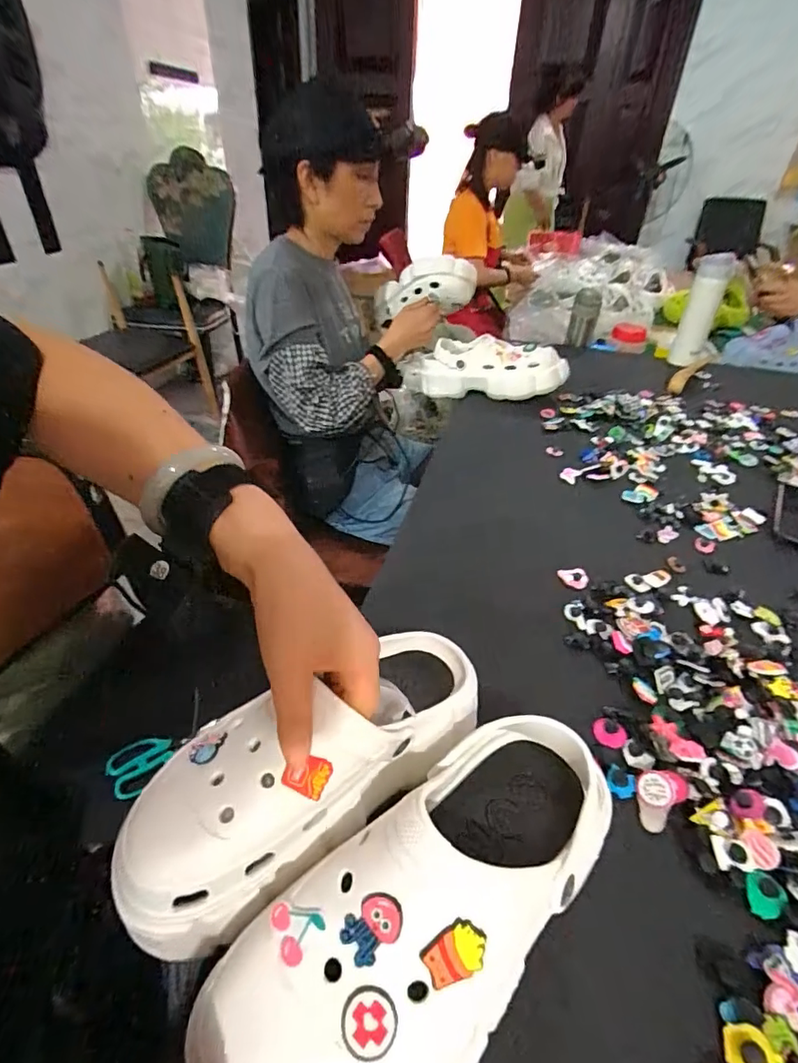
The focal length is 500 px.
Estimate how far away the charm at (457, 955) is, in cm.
22.5
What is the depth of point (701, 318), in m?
1.088
